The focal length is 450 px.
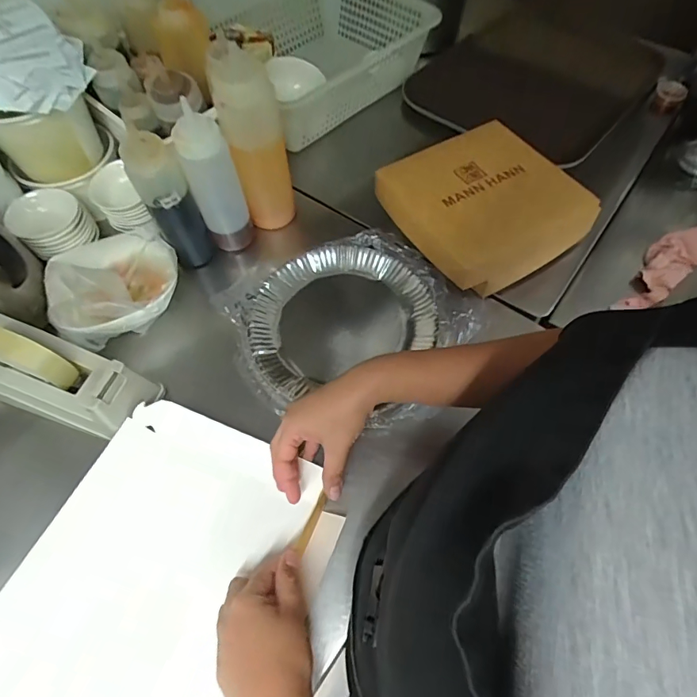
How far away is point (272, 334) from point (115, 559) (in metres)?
0.291

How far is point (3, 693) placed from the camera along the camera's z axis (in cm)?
41.3

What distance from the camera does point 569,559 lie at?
0.536 feet

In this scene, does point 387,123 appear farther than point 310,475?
Yes

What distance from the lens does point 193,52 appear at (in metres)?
0.639

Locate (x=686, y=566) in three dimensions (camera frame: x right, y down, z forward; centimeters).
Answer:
(10.5, 6.8, 13.8)

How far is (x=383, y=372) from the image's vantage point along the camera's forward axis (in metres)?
0.397

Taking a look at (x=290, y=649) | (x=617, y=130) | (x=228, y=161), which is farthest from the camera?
(x=617, y=130)

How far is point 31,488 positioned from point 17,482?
0.018 m

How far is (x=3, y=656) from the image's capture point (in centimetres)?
41.8

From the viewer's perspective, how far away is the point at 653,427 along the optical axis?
0.163 metres

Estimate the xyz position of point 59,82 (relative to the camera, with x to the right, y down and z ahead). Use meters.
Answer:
(-0.338, -0.311, 0.531)

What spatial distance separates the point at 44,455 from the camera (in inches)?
24.23

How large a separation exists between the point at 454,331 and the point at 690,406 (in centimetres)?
39.1

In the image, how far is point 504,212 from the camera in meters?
0.548

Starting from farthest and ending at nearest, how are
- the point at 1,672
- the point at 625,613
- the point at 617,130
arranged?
the point at 617,130
the point at 1,672
the point at 625,613

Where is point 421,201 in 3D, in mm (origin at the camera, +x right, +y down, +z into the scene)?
(96, -192, 584)

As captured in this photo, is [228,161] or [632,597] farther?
[228,161]

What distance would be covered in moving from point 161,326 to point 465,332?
40.3cm

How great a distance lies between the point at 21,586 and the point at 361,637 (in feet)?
1.134

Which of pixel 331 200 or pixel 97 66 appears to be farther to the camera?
pixel 331 200

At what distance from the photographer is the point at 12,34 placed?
50.3cm

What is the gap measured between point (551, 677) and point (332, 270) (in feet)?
1.617
